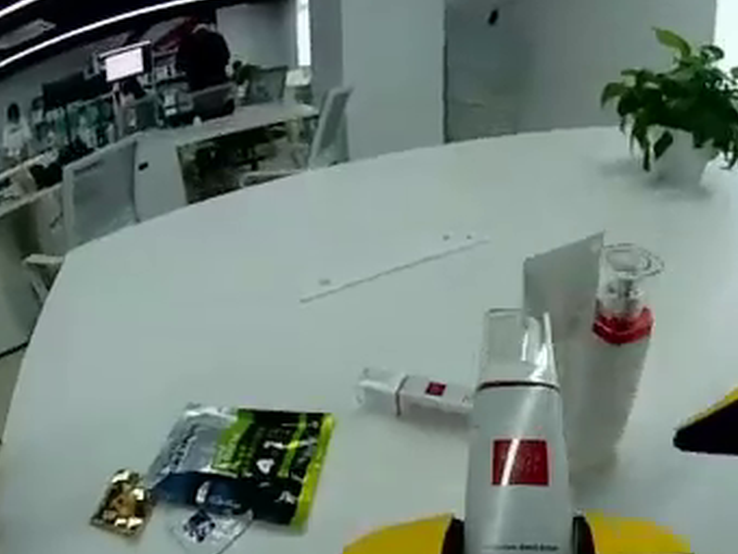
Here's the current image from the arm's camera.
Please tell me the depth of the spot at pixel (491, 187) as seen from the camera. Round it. 90 centimeters
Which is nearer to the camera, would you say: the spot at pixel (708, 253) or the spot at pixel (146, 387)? the spot at pixel (146, 387)
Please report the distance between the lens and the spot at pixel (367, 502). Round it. 31 centimeters
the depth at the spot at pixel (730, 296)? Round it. 46 centimeters
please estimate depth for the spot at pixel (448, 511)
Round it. 29 centimeters
